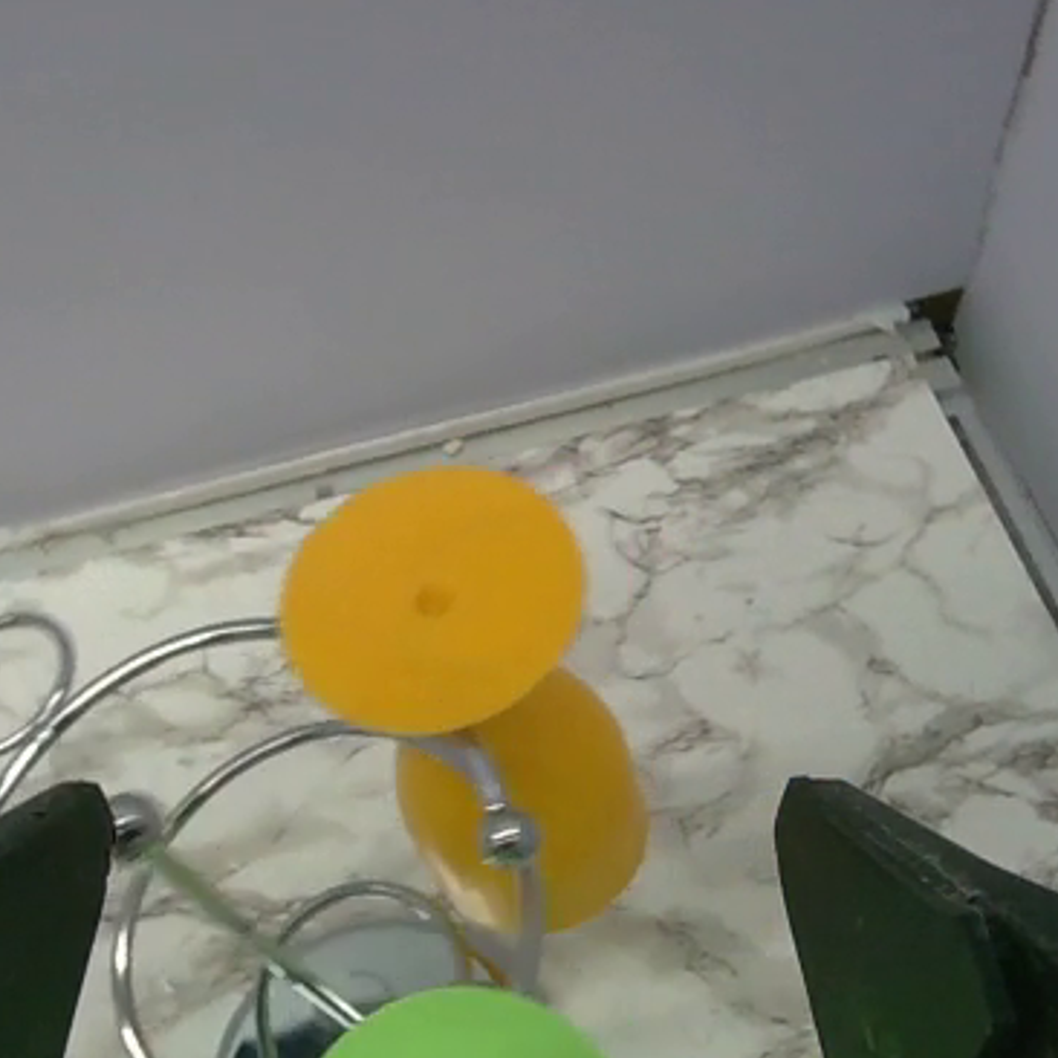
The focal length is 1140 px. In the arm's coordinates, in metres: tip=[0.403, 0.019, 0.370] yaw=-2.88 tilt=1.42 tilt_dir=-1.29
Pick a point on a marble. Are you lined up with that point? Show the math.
Marble: at (813, 596)
Spot straight below the gripper: (527, 1011)
Offset right in the image: about 0.126 m
Offset up in the image: about 0.250 m
Image right, in the arm's axes = (cos(yaw), sin(yaw)) = (cos(-2.88), sin(-2.88)) = (-0.966, -0.259)
Image up, in the arm's axes = (-sin(yaw), cos(yaw)) = (0.259, -0.966)
Move = offset right * image right + offset up * image up = 0.126 * (-0.966, -0.259) + 0.250 * (0.259, -0.966) = (-0.057, -0.274) m
Goal = tip + move = (0.403, 0.019) + (-0.057, -0.274) = (0.346, -0.255) m
Length of the move = sqrt((-0.057)^2 + (-0.274)^2) = 0.280 m
Lined up (within 0.02 m)? 0.280 >= 0.02, so no
